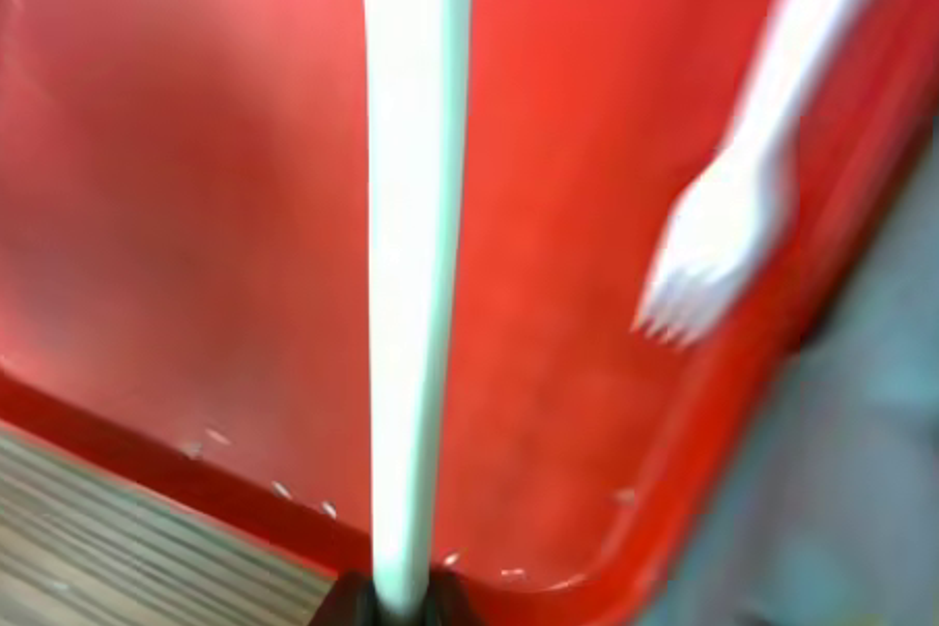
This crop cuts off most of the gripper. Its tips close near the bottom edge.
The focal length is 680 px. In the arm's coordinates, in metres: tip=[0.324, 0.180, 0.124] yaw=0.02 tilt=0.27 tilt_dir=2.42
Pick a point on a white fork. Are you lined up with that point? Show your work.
White fork: pixel (726, 218)
Spot straight below the gripper: (394, 601)
Offset right in the image ≈ 0.070 m
Offset up in the image ≈ 0.048 m
Image right, in the arm's axes = (cos(yaw), sin(yaw)) = (cos(0.02), sin(0.02)) = (1.000, 0.020)
Image up, in the arm's axes = (-sin(yaw), cos(yaw)) = (-0.020, 1.000)
Move = offset right × image right + offset up × image up = 0.070 × (1.000, 0.020) + 0.048 × (-0.020, 1.000) = (0.069, 0.049) m
Target = tip + move = (0.324, 0.180) + (0.069, 0.049) = (0.393, 0.229) m
Length of the move = √(0.069² + 0.049²) = 0.085 m
Lined up (within 0.02 m)? 0.085 ≥ 0.02, so no
